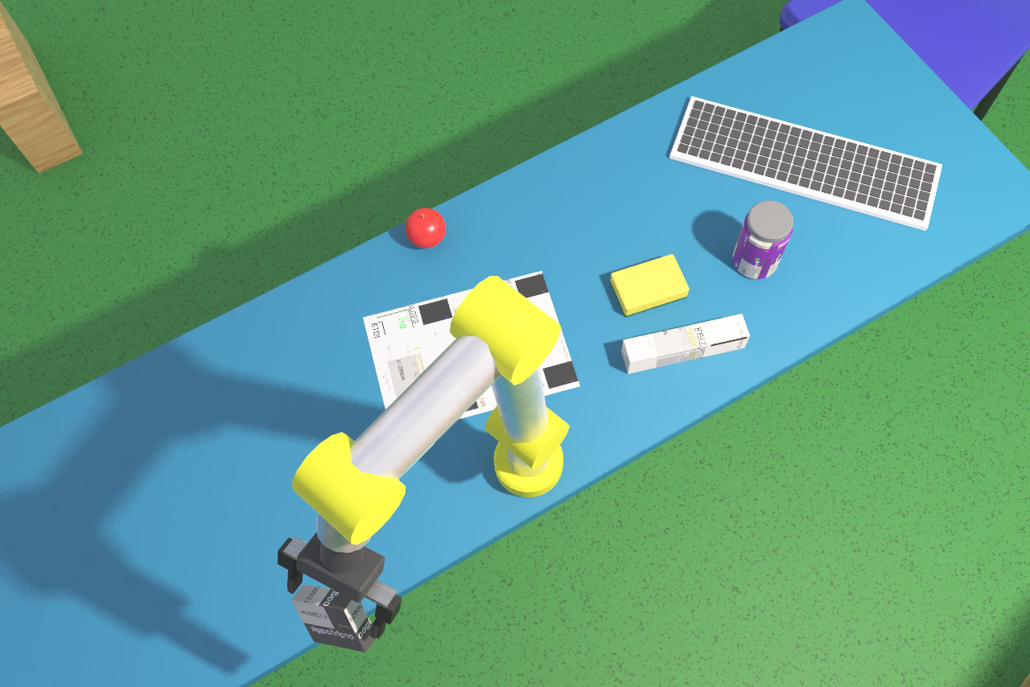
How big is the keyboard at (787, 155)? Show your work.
True size ≈ 43.1 cm
Edges: (681, 126), (934, 197)
Size in pixels = √((934 − 681)² + (197 − 126)²) = 263 px
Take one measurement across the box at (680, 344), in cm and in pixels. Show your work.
True size ≈ 19.4 cm
Edges: (623, 357), (746, 330)
Size in pixels = √((746 − 623)² + (357 − 330)²) = 126 px
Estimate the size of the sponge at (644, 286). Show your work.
True size ≈ 11.2 cm
Edges: (616, 296), (682, 274)
Size in pixels = √((682 − 616)² + (296 − 274)²) = 70 px
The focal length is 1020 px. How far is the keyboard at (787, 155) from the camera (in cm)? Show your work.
Distance = focal length × true size ÷ size in pixels = 1020 × 43.1 ÷ 263 = 167.2 cm
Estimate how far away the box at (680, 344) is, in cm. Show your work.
Distance = focal length × true size ÷ size in pixels = 1020 × 19.4 ÷ 126 = 157.0 cm
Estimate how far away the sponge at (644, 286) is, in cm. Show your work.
Distance = focal length × true size ÷ size in pixels = 1020 × 11.2 ÷ 70 = 163.2 cm
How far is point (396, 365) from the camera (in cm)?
158.8
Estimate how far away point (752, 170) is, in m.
1.702
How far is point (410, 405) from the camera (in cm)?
100.9
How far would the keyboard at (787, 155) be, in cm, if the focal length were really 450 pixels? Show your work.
Distance = focal length × true size ÷ size in pixels = 450 × 43.1 ÷ 263 = 73.7 cm
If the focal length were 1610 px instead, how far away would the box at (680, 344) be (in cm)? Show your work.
Distance = focal length × true size ÷ size in pixels = 1610 × 19.4 ÷ 126 = 247.9 cm
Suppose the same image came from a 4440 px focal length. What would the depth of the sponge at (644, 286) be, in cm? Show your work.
Distance = focal length × true size ÷ size in pixels = 4440 × 11.2 ÷ 70 = 710.4 cm
